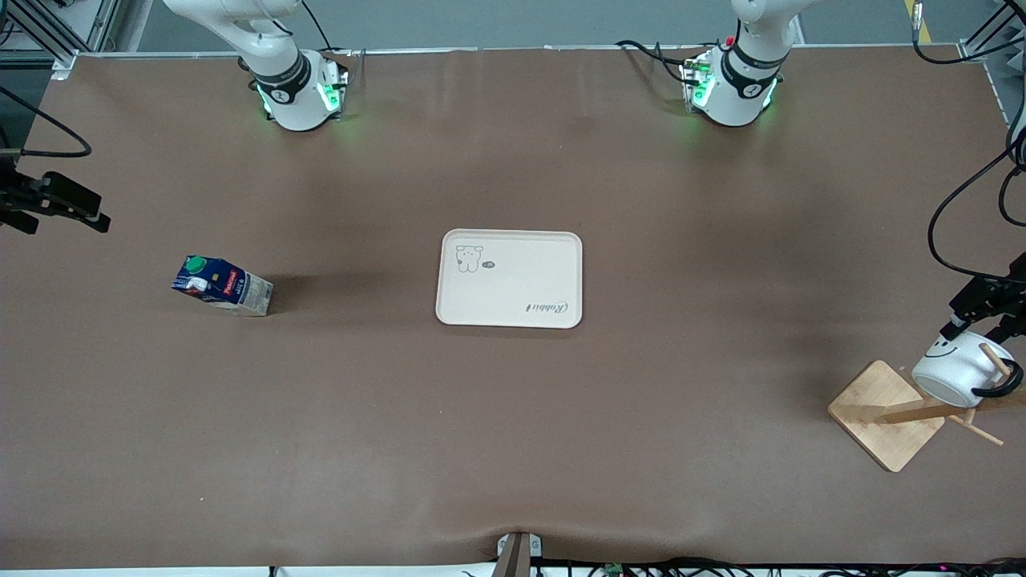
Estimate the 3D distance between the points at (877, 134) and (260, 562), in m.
1.600
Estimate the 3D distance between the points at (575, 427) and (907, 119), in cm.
109.9
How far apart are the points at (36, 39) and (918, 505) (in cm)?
218.9
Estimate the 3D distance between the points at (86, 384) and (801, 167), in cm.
161.5
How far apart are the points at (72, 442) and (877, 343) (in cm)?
161.5
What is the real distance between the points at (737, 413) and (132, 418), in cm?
119.3
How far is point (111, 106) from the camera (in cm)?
132.7
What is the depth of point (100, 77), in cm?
135.8
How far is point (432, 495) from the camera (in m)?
0.989
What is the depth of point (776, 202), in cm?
118.8
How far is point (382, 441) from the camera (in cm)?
102.7
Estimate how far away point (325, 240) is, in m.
1.186
